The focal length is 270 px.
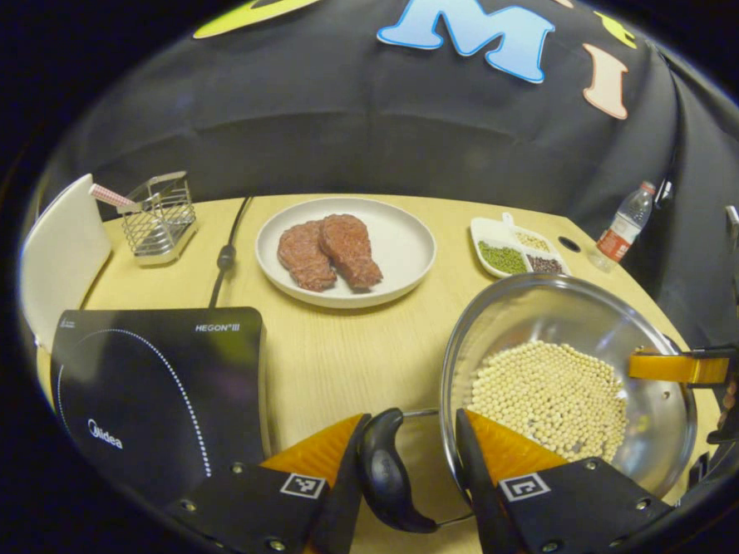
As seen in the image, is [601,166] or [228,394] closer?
[228,394]

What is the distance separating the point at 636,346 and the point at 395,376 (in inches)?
10.45

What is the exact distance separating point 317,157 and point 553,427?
21.57 inches

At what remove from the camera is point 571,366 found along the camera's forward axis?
0.639 ft

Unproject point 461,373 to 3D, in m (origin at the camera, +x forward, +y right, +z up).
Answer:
(0.172, 0.065, -0.080)

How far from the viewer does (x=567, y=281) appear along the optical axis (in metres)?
0.20

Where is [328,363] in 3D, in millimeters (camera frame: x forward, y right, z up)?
(204, -35, -78)

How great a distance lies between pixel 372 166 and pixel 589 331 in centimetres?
46.6

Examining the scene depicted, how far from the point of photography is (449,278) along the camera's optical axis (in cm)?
30.4

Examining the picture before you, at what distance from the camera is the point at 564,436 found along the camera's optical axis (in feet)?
0.44

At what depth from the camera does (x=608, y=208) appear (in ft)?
1.79

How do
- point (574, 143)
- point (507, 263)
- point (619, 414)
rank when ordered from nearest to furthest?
1. point (619, 414)
2. point (507, 263)
3. point (574, 143)

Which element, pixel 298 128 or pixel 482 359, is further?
pixel 298 128

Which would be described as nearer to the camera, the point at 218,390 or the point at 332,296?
the point at 218,390

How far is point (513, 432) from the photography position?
0.10 meters

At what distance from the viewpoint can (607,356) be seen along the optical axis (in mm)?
189

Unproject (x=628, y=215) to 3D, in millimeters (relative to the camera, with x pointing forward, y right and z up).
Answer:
(296, 458, 141)

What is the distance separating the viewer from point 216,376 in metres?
0.13

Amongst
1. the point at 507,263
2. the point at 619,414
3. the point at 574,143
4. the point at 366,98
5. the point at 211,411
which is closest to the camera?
the point at 211,411

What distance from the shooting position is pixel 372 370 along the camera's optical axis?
0.664ft

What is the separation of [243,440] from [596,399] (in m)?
0.29

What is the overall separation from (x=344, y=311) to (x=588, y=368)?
0.26 metres

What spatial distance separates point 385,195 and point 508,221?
234 mm
